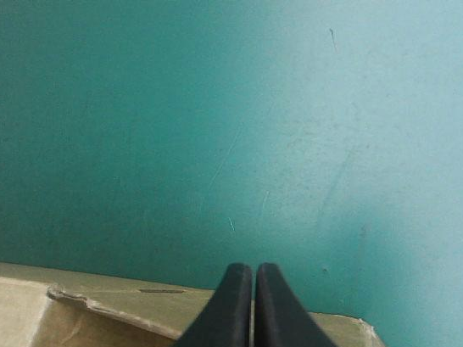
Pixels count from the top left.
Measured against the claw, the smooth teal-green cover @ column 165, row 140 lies left.
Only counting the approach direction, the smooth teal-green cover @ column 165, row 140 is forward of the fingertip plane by 0.214 m.
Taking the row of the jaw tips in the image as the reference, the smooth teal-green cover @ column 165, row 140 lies above it.
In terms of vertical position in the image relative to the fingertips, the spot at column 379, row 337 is further down.
